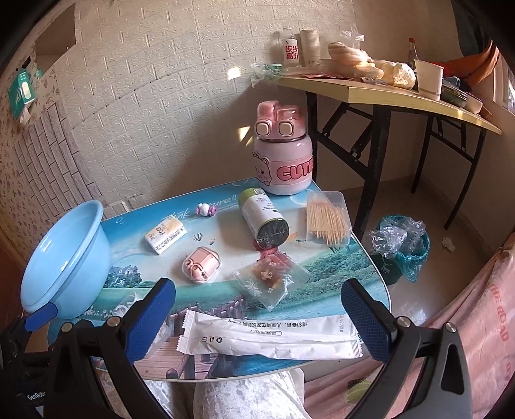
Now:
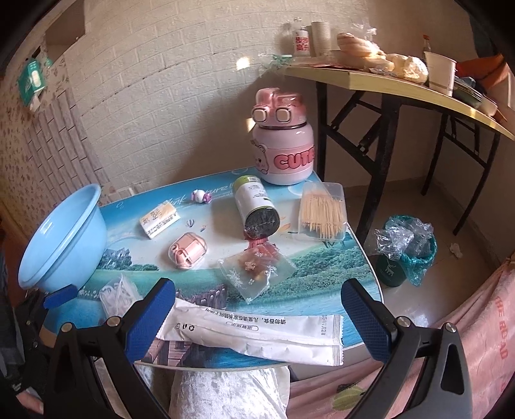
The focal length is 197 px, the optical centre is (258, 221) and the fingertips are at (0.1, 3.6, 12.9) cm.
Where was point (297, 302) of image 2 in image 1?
[313, 305]
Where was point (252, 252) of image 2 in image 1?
[266, 262]
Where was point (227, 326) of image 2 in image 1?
[253, 334]
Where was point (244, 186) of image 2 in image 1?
[251, 198]
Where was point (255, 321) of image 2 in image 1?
[278, 327]
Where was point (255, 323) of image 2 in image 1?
[278, 328]
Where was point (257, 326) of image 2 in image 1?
[280, 330]
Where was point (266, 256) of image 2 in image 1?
[280, 265]
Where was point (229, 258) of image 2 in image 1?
[244, 270]
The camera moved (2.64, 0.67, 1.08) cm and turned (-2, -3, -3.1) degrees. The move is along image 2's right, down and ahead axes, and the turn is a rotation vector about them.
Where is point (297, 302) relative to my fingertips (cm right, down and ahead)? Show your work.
Match in image 1: (313, 305)
Lens distortion: too large to triangulate
Depth ≈ 18.3 cm
Right of the camera ≈ 4.0 cm
Down from the camera ≈ 8.2 cm
Offset = (right, down, depth) − fingertips = (4.0, 8.2, 18.3) − (0.1, 3.6, 12.9) = (3.9, 4.6, 5.4) cm
Would closing now pinch that exact spot? no
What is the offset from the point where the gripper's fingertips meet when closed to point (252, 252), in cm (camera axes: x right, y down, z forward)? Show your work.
Match in image 1: (266, 262)
Lens distortion: small
Without the rotation = (266, 262) rotated by (2, 3, 3.1) degrees = (274, 256)
Disparity in x = 274 − 252 = 22 px
Pixels from centre = 274 − 258 = 16 px
Depth = (focal length × move right − pixels from centre × move ahead) / disparity = (197 × 2.64 − 16 × 1.08) / 22 = (520.08 − 17.28) / 22 = 502.8 / 22 = 22.9 cm
Right of the camera = (x − centre x) × depth / focal length = (252 − 258) × 22.9 / 197 = -0.7 cm
Down from the camera = (y − centre y) × depth / focal length = (252 − 221) × 22.9 / 197 = 3.6 cm
Offset = (right, down, depth) − fingertips = (-0.7, 3.6, 22.9) − (0.1, 3.6, 12.9) = (-0.8, 0.0, 10.0) cm
Would closing now pinch that exact spot? no
